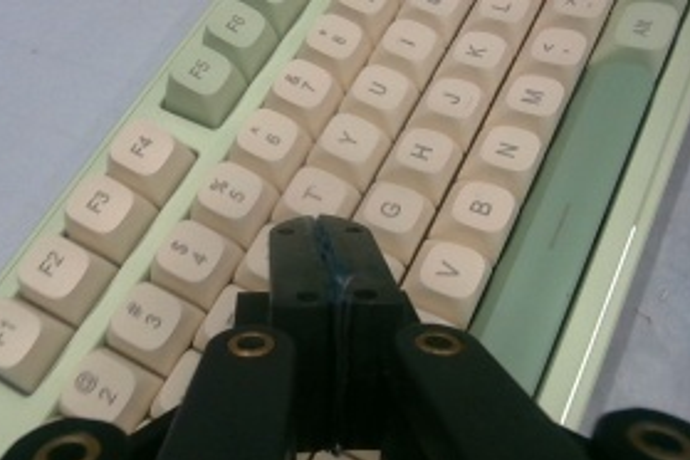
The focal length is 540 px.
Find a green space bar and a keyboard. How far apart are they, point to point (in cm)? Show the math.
Green space bar: at (520, 315), depth ≈ 11.9 cm
Keyboard: at (458, 122), depth ≈ 13.9 cm
Offset in the image plane ≈ 5.0 cm
Depth offset = 13.9 − 11.9 = 2.0 cm
Total distance = √(offset in the image plane² + depth offset²) = √(5.0² + 2.0²) = 5.4 cm
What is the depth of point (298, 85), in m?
0.14
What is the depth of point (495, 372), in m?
0.07
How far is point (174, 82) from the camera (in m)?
0.15
